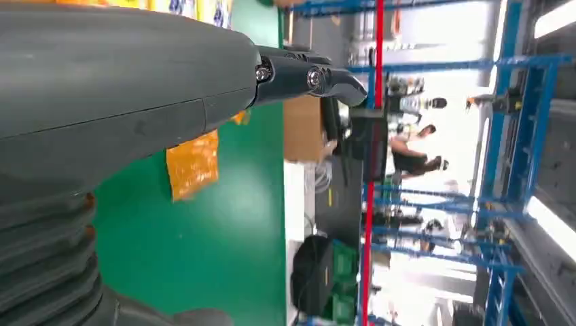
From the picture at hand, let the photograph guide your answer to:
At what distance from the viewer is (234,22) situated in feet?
1.905

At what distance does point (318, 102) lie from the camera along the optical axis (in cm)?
78.3
